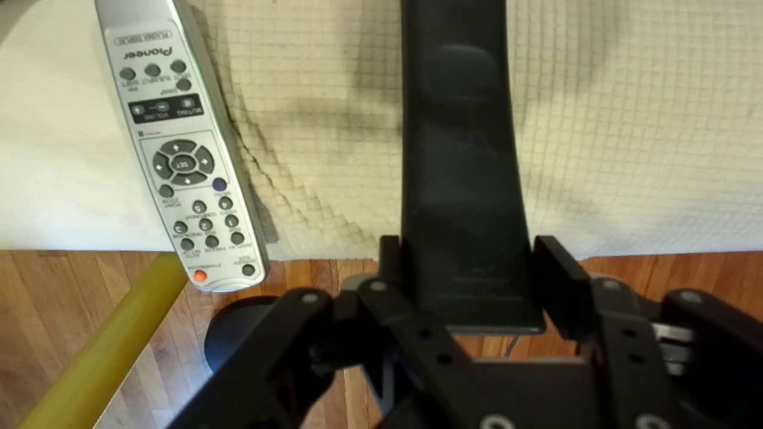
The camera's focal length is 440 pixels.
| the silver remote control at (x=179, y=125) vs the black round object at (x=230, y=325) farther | The black round object. |
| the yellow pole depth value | 462mm. |
